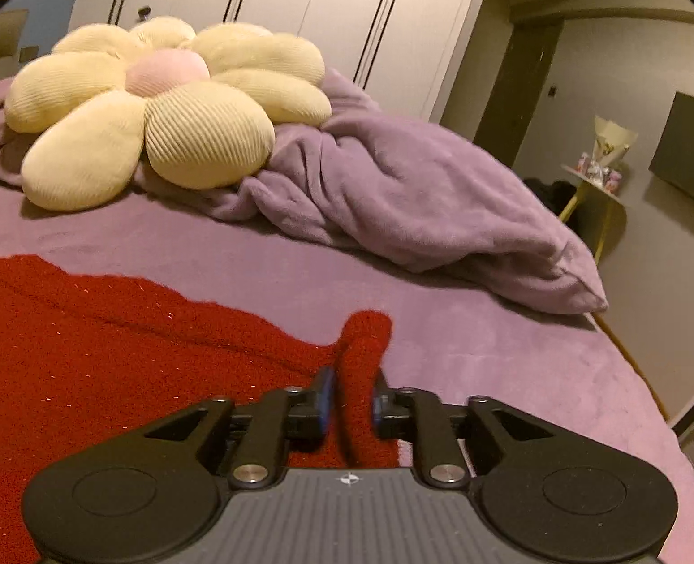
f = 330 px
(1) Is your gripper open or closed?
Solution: Closed on the red fabric.
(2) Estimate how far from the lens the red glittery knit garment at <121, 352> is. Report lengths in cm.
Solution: 13.9 centimetres from the camera.
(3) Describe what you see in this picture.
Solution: Your gripper is pinching a fold of red knit fabric lying on a bed with mauve bedding, with a flower-shaped cushion and a bunched-up blanket behind it and a small side table in the background.
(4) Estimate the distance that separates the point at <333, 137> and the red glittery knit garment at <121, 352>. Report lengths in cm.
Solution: About 37.1 centimetres apart.
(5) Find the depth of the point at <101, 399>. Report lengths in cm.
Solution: Around 11.2 centimetres.
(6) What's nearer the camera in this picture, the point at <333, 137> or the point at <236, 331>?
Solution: The point at <236, 331>.
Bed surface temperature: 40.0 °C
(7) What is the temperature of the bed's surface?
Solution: The bed's surface is at 40.0 °C.
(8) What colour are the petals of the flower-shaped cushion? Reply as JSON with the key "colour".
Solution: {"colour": "pale yellow"}
